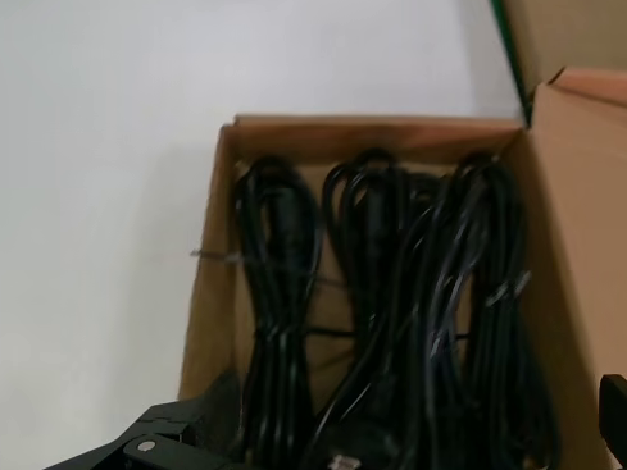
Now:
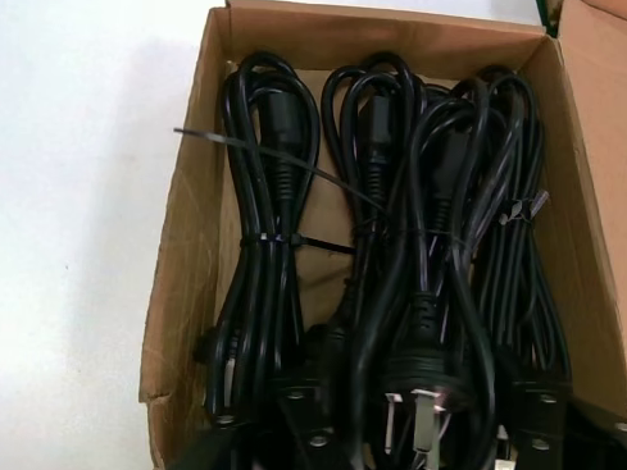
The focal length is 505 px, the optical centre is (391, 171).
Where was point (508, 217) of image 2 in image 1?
[493, 298]
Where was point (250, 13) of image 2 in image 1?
[256, 127]
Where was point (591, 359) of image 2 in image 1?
[577, 427]
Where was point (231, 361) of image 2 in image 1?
[251, 445]
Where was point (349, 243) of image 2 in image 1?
[351, 328]
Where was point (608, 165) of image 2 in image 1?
[583, 243]
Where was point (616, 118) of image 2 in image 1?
[589, 196]
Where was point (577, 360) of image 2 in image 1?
[565, 428]
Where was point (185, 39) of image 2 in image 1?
[198, 144]
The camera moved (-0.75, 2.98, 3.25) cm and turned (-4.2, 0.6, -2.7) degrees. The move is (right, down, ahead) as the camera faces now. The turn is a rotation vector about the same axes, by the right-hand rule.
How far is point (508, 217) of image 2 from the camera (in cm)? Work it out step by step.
In image 1: (493, 298)
Lens distortion: small
Without the rotation = (493, 298) rotated by (4.2, -0.6, 2.7) degrees = (481, 264)
Disparity in y = 264 − 217 = 47 px
Pixels from centre = 264 − 171 = 93 px
Depth = (focal length × move down − pixels from centre × move ahead) / disparity = (505 × 2.98 − 93 × 3.25) / 47 = (1504.9 − 302.25) / 47 = 1202.65 / 47 = 25.6 cm
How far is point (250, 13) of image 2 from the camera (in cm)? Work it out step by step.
In image 1: (256, 127)
Lens distortion: small
Without the rotation = (256, 127) rotated by (4.2, -0.6, 2.7) degrees = (252, 83)
Disparity in y = 83 − 13 = 70 px
Pixels from centre = 83 − 171 = -88 px
Depth = (focal length × move down − pixels from centre × move ahead) / disparity = (505 × 2.98 − (-88) × 3.25) / 70 = (1504.9 − (-286)) / 70 = 1790.9 / 70 = 25.6 cm
